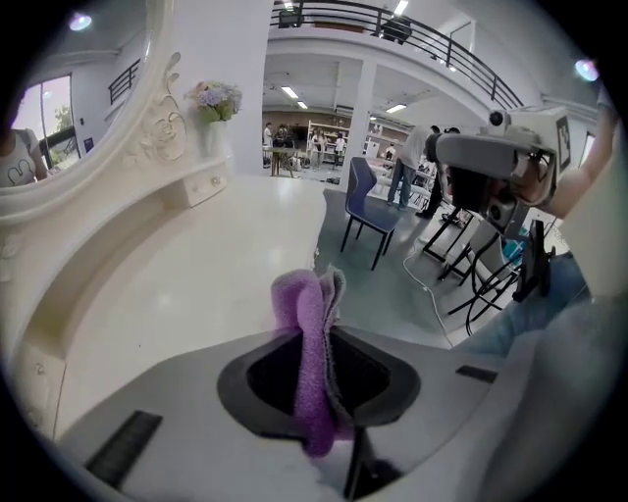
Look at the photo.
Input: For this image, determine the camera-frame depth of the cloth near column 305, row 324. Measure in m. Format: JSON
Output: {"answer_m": 0.098}
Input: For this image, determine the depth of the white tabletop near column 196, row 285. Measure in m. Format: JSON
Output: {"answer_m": 0.153}
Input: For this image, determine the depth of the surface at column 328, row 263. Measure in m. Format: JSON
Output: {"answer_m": 1.319}
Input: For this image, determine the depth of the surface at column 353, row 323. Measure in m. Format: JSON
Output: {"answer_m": 0.925}
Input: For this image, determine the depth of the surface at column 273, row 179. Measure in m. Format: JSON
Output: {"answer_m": 0.487}
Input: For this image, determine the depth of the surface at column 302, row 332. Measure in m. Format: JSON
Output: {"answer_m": 0.095}
